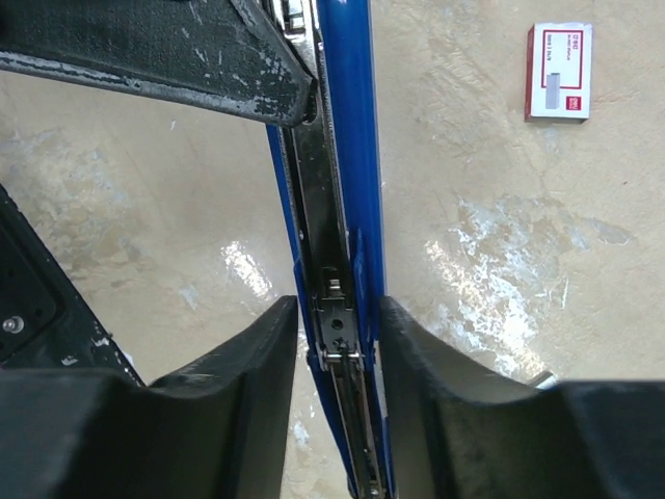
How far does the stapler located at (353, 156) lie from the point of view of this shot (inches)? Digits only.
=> 4.9
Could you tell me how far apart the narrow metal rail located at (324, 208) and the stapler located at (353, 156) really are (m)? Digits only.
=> 0.019
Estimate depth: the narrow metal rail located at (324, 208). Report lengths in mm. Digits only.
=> 120
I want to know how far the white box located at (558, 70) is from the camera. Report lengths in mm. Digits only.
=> 280
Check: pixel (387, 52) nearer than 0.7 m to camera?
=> Yes
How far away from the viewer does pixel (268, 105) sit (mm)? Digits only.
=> 100
